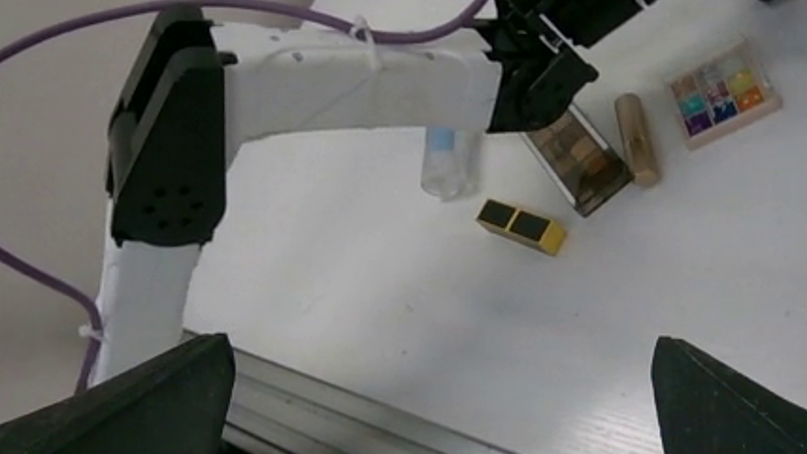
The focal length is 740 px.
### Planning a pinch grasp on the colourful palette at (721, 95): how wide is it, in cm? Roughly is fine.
The breadth of the colourful palette at (721, 95) is about 6 cm.

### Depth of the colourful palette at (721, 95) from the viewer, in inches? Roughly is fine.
The distance between the lens and the colourful palette at (721, 95) is 22 in.

